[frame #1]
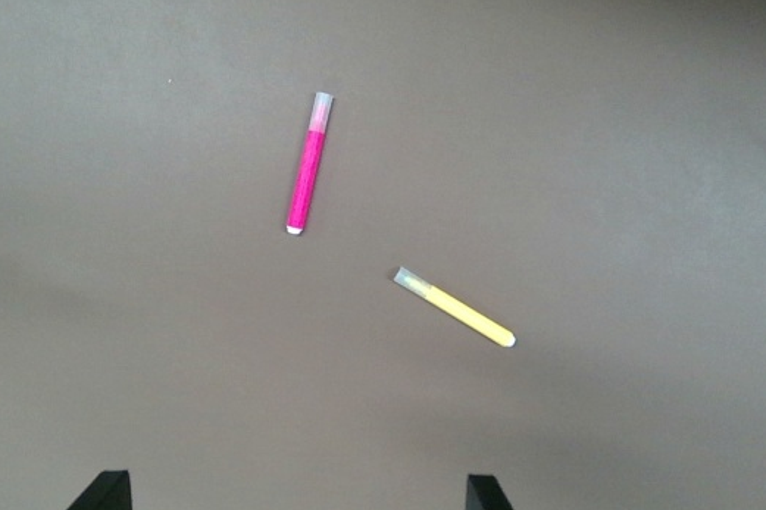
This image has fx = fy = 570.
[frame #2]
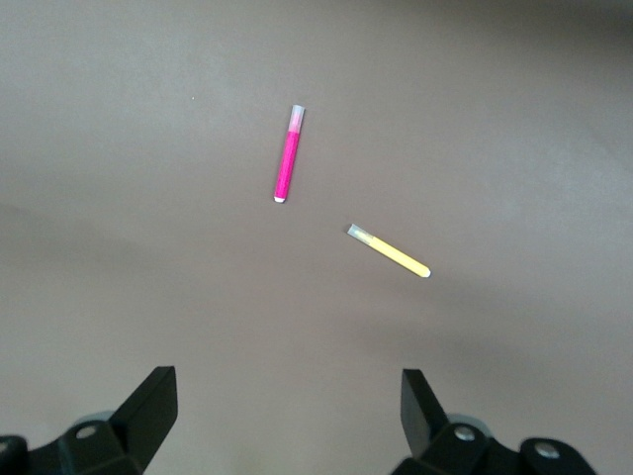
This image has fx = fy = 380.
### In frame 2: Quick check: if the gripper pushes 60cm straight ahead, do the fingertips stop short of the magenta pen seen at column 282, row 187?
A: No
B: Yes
A

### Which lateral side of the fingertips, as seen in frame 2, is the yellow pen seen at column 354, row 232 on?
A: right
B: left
A

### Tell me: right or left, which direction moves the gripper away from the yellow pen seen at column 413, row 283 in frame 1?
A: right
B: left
B

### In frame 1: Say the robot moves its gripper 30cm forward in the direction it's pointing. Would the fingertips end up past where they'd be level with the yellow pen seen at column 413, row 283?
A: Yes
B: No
B

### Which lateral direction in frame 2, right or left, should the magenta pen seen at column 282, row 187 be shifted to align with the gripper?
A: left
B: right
B

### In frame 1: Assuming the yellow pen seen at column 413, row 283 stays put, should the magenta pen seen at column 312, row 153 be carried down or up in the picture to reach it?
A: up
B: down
B

